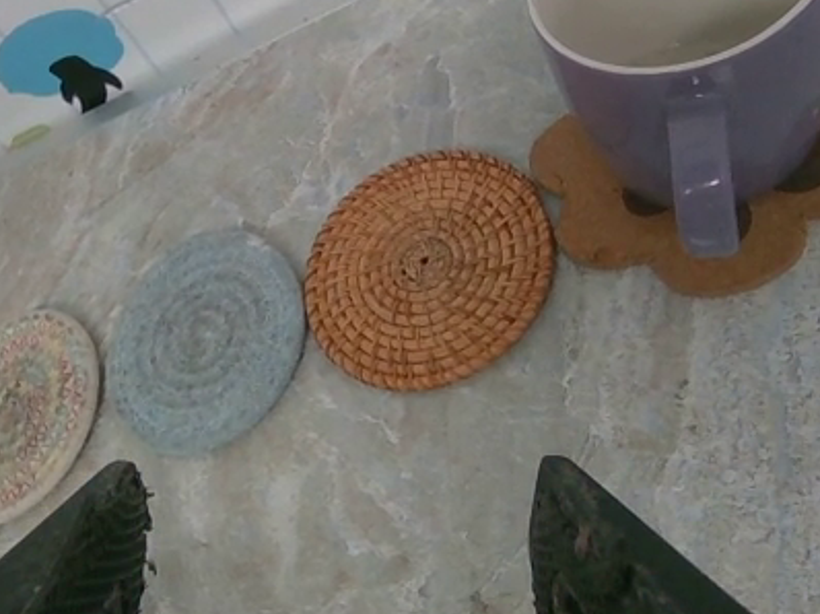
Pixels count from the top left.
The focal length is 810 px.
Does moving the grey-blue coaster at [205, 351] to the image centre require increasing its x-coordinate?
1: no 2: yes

2

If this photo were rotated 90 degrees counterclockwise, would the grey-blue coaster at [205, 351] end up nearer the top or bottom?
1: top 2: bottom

2

